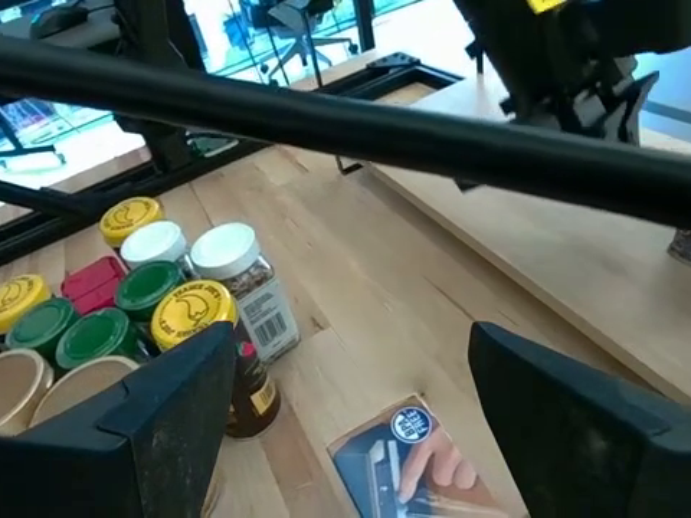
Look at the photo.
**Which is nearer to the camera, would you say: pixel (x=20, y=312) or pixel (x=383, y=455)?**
pixel (x=383, y=455)

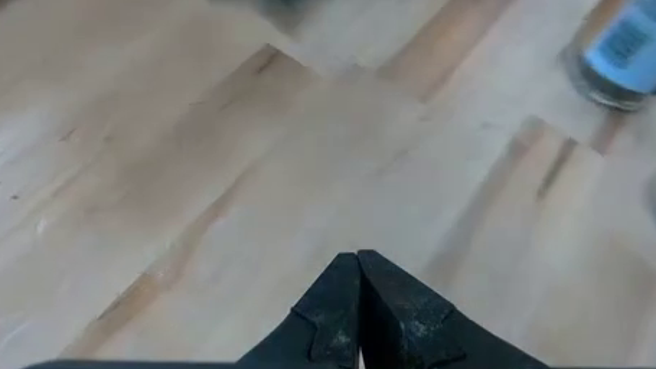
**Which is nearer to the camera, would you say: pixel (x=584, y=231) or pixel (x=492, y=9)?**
pixel (x=584, y=231)

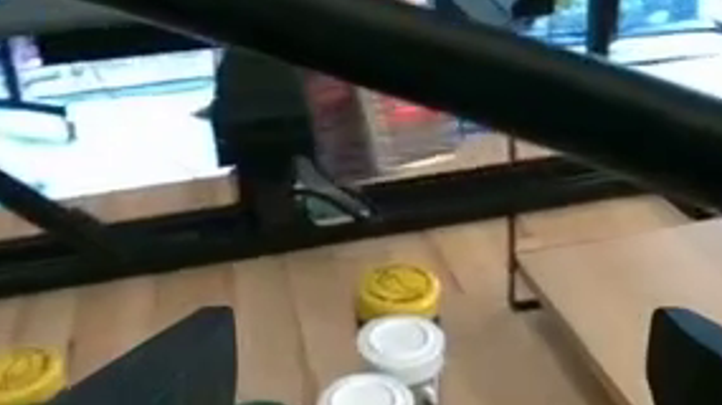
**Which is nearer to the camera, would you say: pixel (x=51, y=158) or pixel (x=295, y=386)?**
pixel (x=295, y=386)

